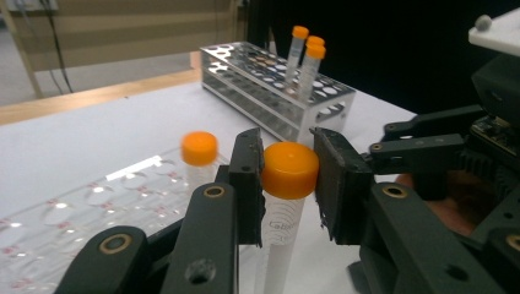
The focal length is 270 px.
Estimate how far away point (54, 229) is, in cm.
15.5
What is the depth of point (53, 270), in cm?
13.7
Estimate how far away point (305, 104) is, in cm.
31.5
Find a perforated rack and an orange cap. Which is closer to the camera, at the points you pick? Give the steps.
Perforated rack: pixel (243, 70), depth ≈ 38.7 cm
Orange cap: pixel (290, 173), depth ≈ 9.8 cm
Depths: 9.8 < 38.7
Answer: orange cap
